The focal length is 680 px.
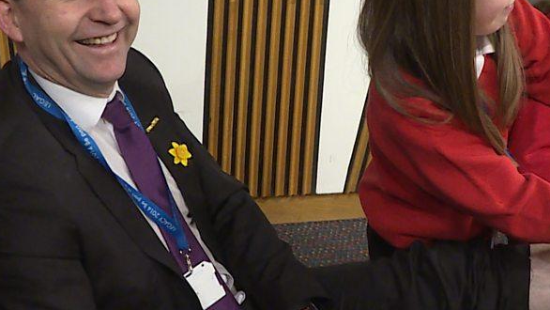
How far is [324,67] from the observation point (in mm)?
3231

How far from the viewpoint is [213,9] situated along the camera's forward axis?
3.00 meters

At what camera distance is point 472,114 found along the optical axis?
1.31 m

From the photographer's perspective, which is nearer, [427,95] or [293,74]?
[427,95]

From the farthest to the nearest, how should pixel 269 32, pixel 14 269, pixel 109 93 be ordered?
pixel 269 32
pixel 109 93
pixel 14 269

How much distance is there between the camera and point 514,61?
1.40 meters

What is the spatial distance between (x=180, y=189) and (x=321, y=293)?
0.37m

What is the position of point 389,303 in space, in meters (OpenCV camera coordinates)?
(0.24, 0.32, 1.44)

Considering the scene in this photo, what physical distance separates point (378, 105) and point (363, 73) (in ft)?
6.17

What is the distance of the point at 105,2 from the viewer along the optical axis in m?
1.26

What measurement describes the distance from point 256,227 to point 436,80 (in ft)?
1.76

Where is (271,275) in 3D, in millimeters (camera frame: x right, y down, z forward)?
(-6, 263, 1499)

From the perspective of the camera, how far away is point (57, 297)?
114 centimetres

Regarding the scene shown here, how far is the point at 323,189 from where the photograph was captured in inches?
139

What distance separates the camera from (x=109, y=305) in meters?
1.24

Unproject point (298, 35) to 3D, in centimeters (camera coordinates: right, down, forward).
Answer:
(11, -55, 313)

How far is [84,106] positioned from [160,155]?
0.21m

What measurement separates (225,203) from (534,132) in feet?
2.35

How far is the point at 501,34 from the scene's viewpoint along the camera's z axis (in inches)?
55.0

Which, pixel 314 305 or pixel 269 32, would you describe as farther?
pixel 269 32

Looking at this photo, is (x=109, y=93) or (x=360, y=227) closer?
(x=109, y=93)

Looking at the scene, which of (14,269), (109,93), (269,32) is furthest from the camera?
(269,32)

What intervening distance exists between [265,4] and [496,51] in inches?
69.6
